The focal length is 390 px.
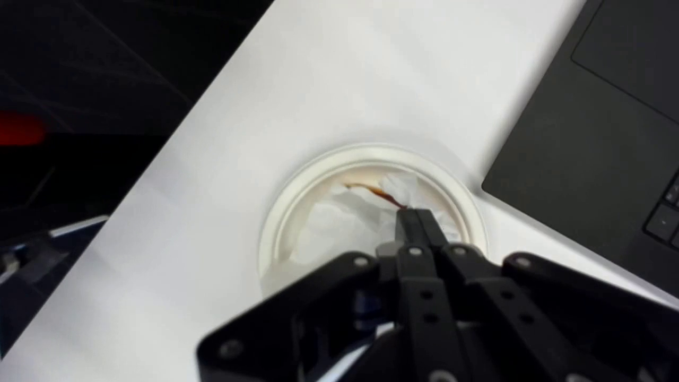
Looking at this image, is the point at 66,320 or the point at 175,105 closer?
the point at 66,320

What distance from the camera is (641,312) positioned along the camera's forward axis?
0.10 metres

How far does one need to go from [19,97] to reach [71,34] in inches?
8.46

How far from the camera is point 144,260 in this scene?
26.7 centimetres

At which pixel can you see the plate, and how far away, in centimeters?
(371, 152), 26.3 centimeters

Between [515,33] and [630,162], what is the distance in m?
0.12

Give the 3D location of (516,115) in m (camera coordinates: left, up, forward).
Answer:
(-0.119, 0.053, 0.267)

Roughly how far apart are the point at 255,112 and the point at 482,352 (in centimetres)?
21.3

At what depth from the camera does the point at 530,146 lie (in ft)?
0.88

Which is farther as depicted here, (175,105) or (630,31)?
(175,105)

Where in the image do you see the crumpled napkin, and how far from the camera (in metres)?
[339, 228], 0.265 metres

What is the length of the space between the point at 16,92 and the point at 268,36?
3.650 ft

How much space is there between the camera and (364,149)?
0.26 meters

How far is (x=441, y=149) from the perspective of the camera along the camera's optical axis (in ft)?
0.88

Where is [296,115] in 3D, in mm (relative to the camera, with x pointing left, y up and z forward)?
(31, 51, 260)

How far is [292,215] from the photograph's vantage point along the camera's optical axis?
26.8 cm

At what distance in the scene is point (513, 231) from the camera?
0.28 metres

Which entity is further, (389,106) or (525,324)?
(389,106)

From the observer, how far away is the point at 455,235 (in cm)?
27.2
